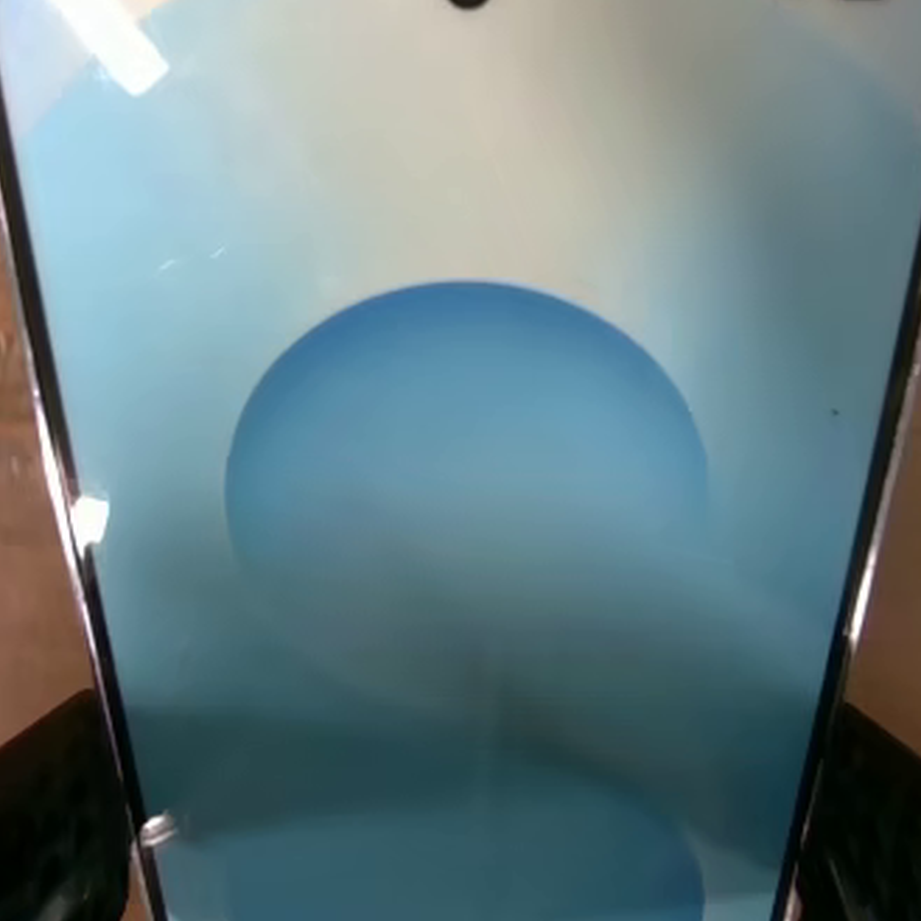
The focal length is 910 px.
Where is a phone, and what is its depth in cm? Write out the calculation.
Pixel: (480, 194)
Opposite edges: (40, 422), (900, 422)
Span in pixels = 900 - 40 = 860 px
Actual span: about 6.9 cm
Depth = focal length * actual span / span in pixels = 910 * 6.9 / 860 = 7.3 cm
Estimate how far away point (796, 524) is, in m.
0.077
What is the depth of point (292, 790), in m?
0.087
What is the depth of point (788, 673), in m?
0.082
